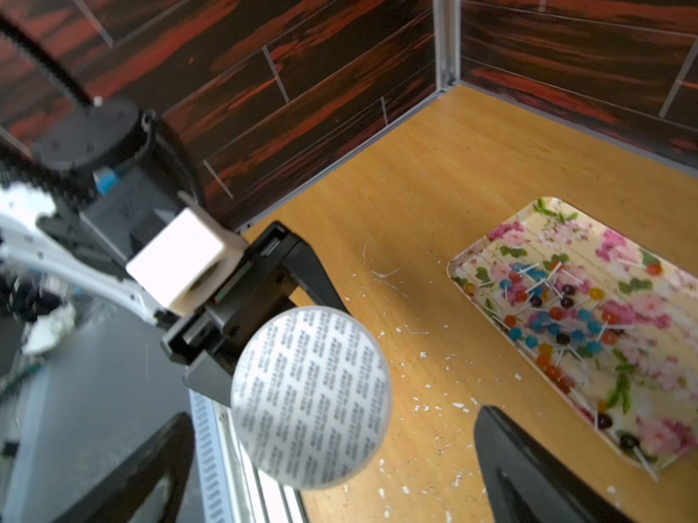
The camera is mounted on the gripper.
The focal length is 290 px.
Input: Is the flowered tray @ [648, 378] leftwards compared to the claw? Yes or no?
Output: no
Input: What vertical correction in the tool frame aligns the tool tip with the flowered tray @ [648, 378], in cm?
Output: down 17 centimetres
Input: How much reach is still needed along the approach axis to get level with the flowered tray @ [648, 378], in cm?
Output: 18 centimetres
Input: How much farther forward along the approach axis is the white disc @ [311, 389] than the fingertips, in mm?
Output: 7 millimetres
